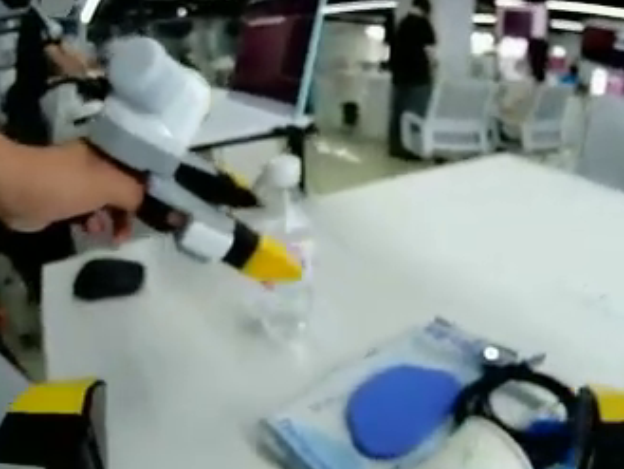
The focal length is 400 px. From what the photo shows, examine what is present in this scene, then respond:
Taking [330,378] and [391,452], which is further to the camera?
[330,378]

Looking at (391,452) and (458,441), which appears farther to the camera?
(391,452)

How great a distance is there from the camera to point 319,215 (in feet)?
2.190

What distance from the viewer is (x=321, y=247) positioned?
56.5 cm

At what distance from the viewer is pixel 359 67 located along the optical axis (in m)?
4.792

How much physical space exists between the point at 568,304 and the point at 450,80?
227.0 cm

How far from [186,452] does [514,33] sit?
12.113 ft

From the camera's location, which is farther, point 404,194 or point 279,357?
point 404,194

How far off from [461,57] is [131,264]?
17.279ft

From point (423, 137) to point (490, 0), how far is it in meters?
3.881

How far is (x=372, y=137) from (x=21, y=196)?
4456mm

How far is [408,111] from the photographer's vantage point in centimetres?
279.8

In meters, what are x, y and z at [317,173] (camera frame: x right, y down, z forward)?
(0.047, -0.506, 3.336)

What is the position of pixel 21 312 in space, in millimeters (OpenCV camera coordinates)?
(-1298, 364, 1433)

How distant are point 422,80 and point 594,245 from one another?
8.914 feet

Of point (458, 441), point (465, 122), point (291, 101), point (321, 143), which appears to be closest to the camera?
point (458, 441)

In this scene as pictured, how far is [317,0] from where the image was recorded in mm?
583

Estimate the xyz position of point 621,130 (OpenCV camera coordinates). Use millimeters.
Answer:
(954, -312, 945)

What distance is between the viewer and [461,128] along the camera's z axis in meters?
2.515

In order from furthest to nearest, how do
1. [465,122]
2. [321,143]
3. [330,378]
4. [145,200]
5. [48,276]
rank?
[321,143], [465,122], [48,276], [330,378], [145,200]

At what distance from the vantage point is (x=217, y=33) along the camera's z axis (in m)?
4.631

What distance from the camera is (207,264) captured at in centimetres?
52.0

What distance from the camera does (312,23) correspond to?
1.967 feet
